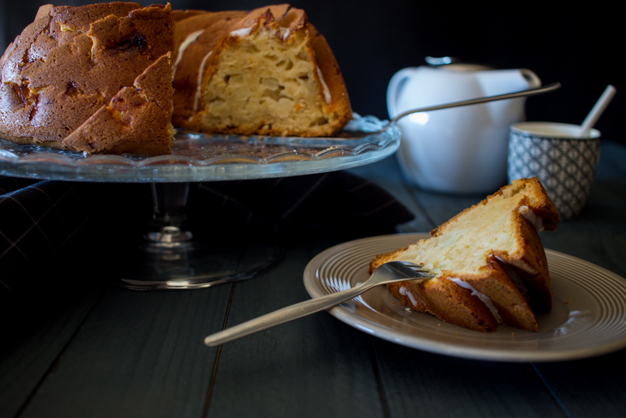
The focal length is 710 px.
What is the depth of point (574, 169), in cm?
67.3
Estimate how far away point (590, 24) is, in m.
0.932
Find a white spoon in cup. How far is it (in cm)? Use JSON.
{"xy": [596, 111], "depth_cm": 68.9}
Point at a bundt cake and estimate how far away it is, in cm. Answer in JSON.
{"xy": [484, 262], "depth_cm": 42.6}
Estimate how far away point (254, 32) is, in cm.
61.4
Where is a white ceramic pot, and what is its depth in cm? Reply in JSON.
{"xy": [456, 129], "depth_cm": 72.3}
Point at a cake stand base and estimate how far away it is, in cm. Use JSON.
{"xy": [191, 263], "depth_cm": 54.7}
